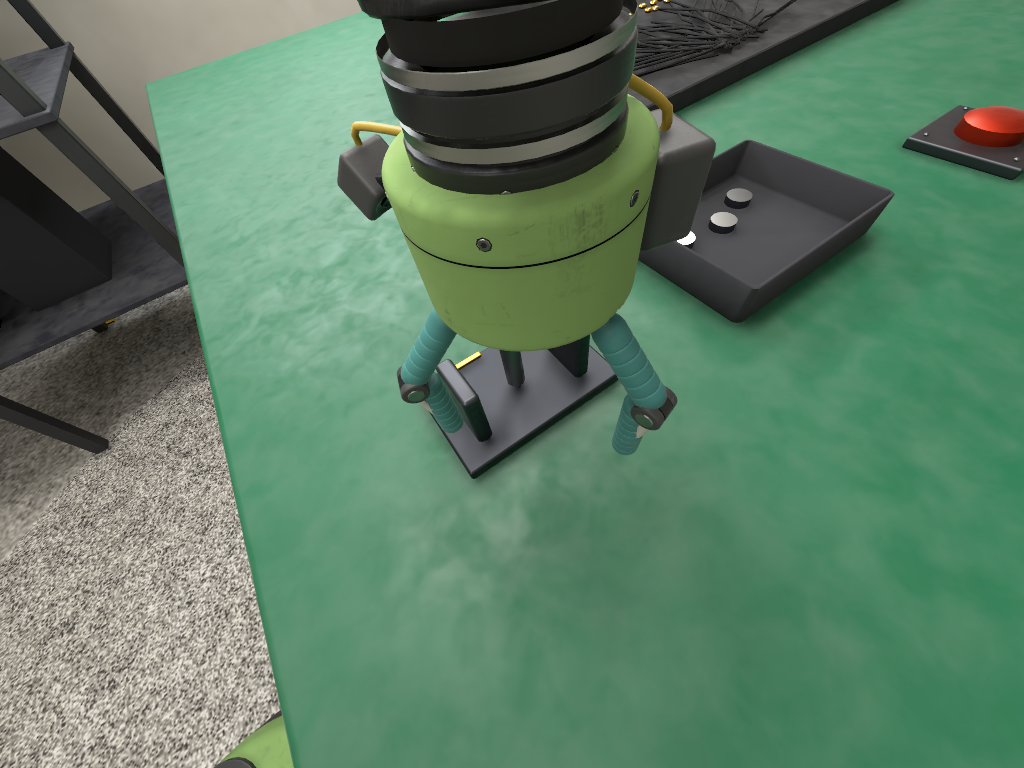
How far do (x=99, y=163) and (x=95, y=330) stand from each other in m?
1.28

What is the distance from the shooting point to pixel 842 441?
0.31 meters

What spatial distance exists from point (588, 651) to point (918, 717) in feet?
0.62

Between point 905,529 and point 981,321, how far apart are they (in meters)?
0.24

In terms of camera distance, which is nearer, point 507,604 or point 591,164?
point 591,164

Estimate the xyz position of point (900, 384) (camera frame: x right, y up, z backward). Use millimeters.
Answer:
(342, 0, -328)

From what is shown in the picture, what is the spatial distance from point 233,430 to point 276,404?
0.05 meters

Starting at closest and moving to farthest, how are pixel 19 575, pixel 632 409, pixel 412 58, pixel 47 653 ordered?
pixel 412 58, pixel 632 409, pixel 47 653, pixel 19 575

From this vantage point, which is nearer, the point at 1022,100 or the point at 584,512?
the point at 584,512

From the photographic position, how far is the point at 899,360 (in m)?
0.34

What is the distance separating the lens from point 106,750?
0.89 metres

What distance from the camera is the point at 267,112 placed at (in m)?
0.89

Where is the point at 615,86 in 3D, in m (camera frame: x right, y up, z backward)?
(0.023, 0.067, -0.084)

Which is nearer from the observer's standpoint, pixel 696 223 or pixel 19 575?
pixel 696 223

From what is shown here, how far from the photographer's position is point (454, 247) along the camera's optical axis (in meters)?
0.10

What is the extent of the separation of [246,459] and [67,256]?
1374 mm

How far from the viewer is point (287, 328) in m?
0.47

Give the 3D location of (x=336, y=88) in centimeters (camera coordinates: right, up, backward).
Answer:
(-43.5, 73.3, -92.4)

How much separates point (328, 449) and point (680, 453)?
32.6 centimetres

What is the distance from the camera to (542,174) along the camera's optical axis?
9.0 centimetres

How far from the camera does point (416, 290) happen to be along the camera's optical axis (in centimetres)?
47.5

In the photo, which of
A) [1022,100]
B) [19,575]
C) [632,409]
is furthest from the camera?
[19,575]

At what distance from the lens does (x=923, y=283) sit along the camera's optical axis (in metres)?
0.38
